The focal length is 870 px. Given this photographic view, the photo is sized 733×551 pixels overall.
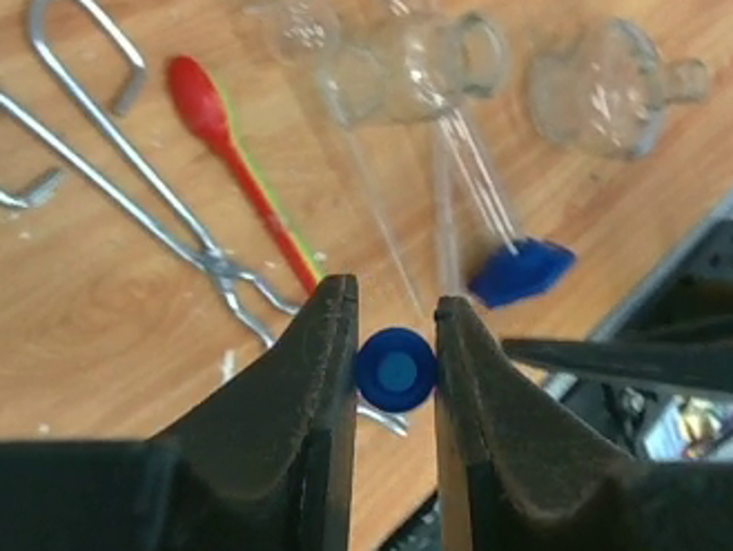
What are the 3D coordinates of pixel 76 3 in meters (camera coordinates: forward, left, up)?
(0.304, 0.103, 0.096)

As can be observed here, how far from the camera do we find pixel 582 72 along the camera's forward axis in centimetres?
45.9

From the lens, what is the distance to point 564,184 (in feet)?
1.668

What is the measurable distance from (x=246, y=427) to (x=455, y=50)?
10.67 inches

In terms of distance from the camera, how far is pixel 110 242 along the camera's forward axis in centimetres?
31.9

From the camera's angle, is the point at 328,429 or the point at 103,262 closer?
the point at 328,429

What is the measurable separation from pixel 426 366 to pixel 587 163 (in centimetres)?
41.4

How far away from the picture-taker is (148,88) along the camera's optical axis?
0.326 m

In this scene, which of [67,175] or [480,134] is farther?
[480,134]

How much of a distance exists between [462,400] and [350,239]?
0.992ft

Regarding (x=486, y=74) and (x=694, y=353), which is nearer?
(x=694, y=353)

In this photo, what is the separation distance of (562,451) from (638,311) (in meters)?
0.513

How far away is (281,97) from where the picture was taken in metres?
0.367

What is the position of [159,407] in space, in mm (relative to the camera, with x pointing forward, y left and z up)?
(337, 78, -49)

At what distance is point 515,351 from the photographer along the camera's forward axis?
197 millimetres

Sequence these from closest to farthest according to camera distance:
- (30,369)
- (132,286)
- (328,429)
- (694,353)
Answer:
(328,429) < (694,353) < (30,369) < (132,286)

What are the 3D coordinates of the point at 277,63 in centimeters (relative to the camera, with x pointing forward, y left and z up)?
(36.5, 3.8, 9.0)

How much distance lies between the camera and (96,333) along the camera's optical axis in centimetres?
31.8

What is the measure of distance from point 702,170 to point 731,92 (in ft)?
0.270

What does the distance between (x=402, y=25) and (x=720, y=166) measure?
1.268 ft

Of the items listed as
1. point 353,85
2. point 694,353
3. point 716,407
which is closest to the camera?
point 694,353

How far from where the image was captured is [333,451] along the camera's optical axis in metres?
0.085

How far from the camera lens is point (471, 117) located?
44.9cm
